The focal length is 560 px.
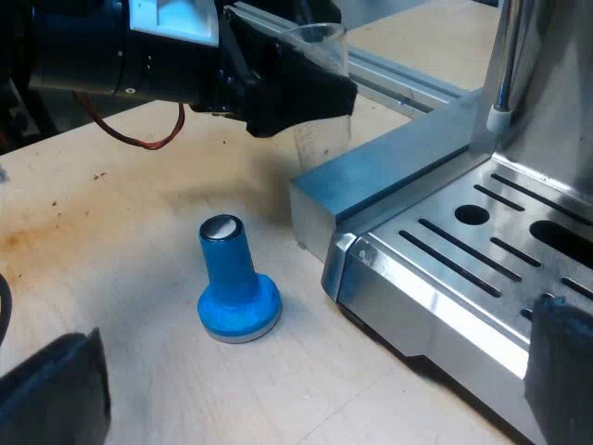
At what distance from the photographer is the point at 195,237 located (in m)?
0.415

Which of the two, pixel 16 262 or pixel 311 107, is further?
pixel 16 262

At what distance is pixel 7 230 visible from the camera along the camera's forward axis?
43.8 centimetres

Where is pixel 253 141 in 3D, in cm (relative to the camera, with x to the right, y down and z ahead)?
(-4.7, -8.4, 51.7)

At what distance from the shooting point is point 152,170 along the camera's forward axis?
490 mm

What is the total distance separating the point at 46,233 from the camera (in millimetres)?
431

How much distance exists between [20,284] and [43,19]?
0.633 ft

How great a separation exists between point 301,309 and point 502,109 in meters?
0.169

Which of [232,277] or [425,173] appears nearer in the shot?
[232,277]

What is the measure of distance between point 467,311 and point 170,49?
8.04 inches

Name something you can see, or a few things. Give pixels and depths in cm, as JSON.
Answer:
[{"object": "espresso machine", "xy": [556, 111], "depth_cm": 31.8}, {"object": "blue tamper", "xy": [236, 287], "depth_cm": 32.3}]

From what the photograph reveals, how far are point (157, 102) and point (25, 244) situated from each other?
8.87 inches

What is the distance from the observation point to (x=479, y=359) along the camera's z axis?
258 mm

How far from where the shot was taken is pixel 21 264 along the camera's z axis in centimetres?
40.5

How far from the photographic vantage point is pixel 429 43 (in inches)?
25.75

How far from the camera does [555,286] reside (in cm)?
27.4

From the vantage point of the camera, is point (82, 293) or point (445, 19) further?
point (445, 19)

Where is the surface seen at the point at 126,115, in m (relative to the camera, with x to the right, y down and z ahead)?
(-0.179, -0.118, 0.570)
